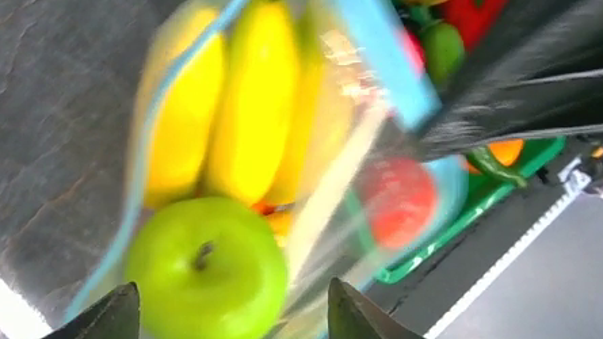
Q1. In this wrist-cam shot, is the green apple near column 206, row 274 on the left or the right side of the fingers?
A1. left

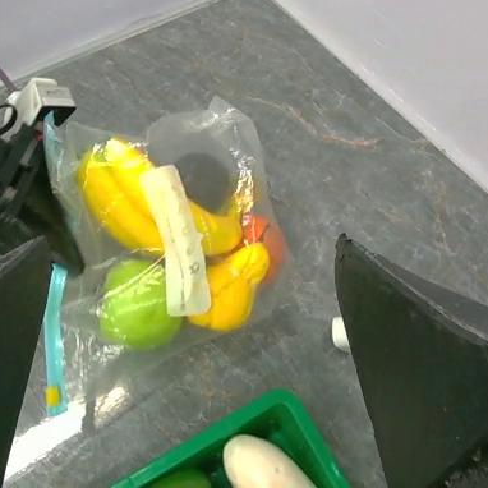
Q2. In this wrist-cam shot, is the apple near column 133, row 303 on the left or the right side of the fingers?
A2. left

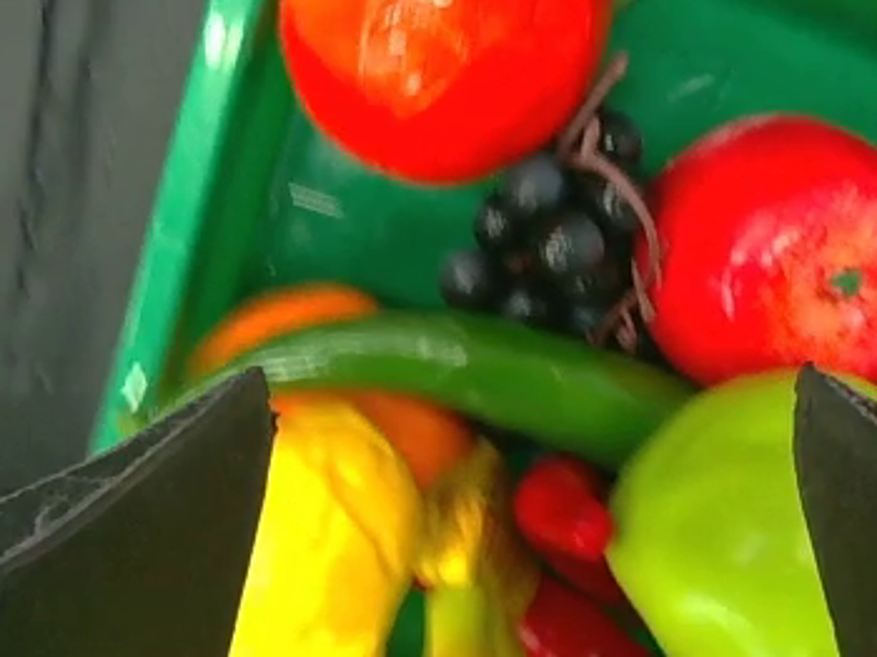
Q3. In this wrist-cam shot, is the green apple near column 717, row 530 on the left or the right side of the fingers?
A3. right

